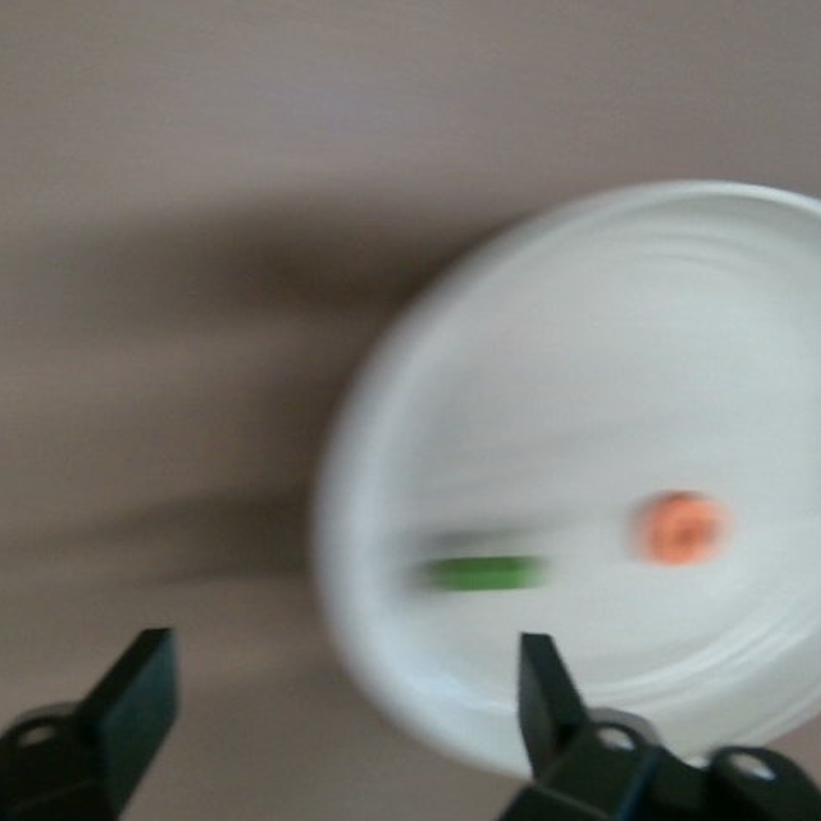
(1) If you ran np.fliplr on the photo, which side would the beige plate near (803, 307) appear on, left or right?
(1) right (2) left
Solution: (2)
(2) With col = 1 - int(2 * x / width), which index would the beige plate near (803, 307) get, column 1 or column 0?
(1) column 0 (2) column 1
Solution: (1)
